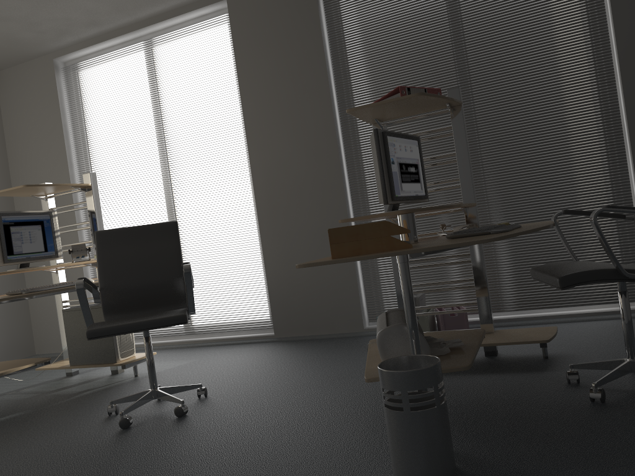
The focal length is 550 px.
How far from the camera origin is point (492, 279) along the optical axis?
4.04m

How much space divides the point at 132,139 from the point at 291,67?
73.1 inches

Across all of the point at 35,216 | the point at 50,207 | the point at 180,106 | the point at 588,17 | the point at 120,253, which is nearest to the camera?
the point at 120,253

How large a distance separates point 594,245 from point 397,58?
1969mm

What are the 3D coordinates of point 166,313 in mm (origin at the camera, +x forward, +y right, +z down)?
(2808, -771, 388)

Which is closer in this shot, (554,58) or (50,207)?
(554,58)

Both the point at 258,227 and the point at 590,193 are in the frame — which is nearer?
the point at 590,193

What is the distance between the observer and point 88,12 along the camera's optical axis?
4.67 metres

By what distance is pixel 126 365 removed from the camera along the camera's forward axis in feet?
12.9

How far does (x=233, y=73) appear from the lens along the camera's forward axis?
15.5ft

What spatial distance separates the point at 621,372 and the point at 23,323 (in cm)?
544

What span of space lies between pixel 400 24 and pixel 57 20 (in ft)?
9.65

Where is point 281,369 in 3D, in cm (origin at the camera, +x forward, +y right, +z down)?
(360, -23, 86)

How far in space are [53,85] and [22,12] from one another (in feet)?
3.31

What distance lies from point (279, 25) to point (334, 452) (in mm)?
3515

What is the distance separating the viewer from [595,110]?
3728 mm

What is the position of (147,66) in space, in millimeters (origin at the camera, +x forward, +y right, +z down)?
(5189, -1600, -1624)

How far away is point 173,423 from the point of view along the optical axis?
275 cm

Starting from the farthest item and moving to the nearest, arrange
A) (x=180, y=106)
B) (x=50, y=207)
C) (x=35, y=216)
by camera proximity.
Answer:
1. (x=180, y=106)
2. (x=50, y=207)
3. (x=35, y=216)

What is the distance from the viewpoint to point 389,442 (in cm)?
180

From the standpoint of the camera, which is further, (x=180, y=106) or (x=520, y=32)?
(x=180, y=106)

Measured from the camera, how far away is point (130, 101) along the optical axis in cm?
532

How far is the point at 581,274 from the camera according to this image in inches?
83.9
